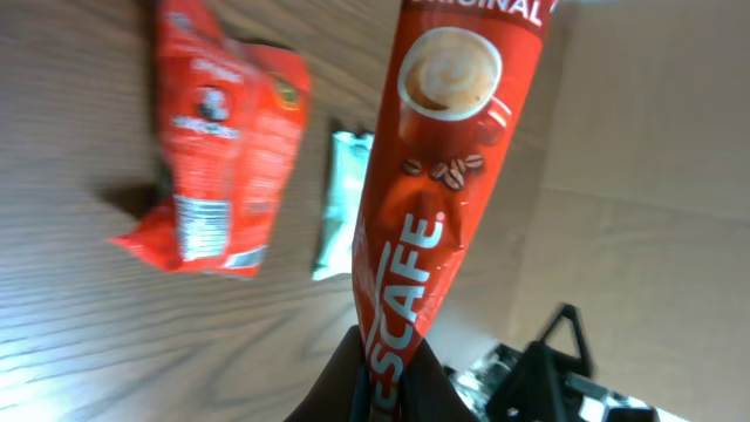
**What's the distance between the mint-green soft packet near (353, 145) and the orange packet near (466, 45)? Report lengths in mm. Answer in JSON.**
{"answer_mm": 262}

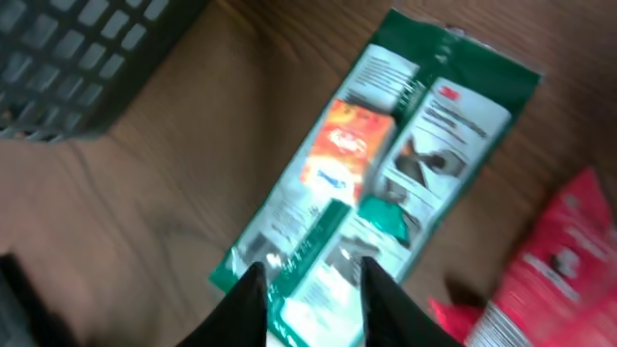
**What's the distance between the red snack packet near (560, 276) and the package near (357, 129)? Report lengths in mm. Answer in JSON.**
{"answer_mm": 154}

